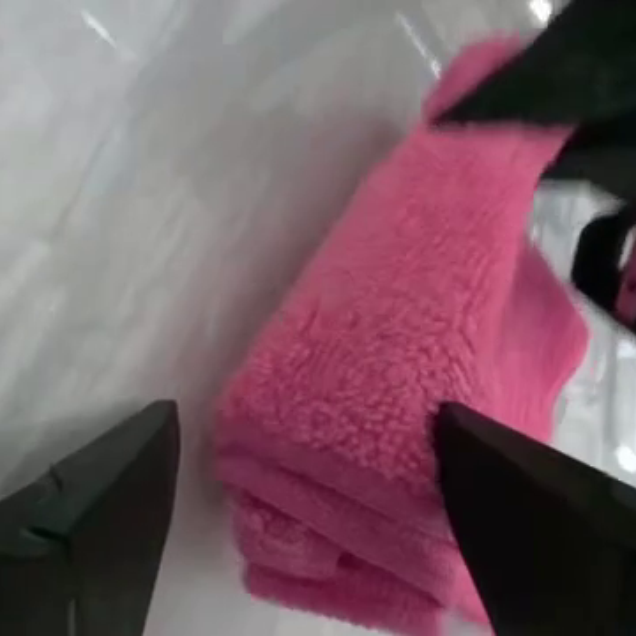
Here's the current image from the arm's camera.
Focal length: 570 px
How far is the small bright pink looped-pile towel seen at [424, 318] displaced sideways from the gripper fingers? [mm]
right by 23 mm

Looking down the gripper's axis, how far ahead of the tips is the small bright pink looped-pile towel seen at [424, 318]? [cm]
1.1 cm

